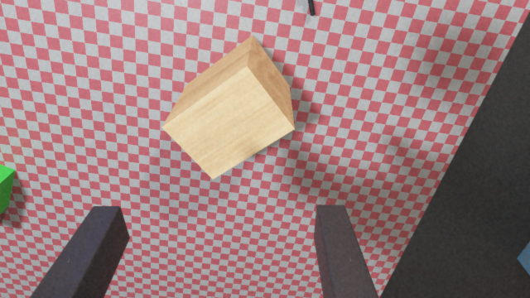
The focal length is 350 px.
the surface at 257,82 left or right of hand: right
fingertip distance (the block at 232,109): 4.7 in
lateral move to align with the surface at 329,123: right 2.9 in
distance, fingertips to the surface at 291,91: 8.1 in
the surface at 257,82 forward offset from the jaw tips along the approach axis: 4.6 in
